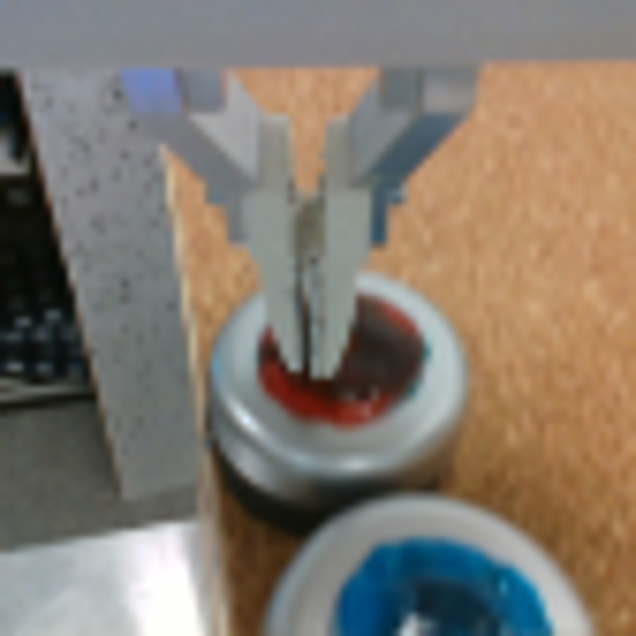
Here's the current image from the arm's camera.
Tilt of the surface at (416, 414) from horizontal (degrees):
20 degrees
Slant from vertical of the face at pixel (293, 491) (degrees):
8 degrees
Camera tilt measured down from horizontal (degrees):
48 degrees
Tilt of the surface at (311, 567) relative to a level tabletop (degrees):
17 degrees
